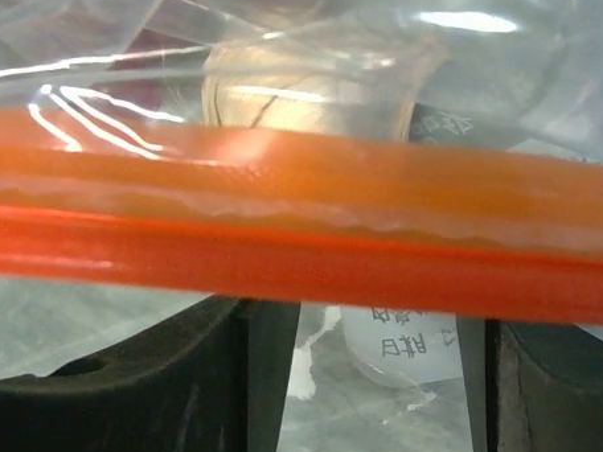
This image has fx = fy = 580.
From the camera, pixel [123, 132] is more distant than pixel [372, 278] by 5.9 cm.
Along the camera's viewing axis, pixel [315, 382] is 17.9 cm out.
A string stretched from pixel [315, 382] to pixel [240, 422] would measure 8.3 cm.
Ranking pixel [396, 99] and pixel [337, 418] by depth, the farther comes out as pixel [337, 418].
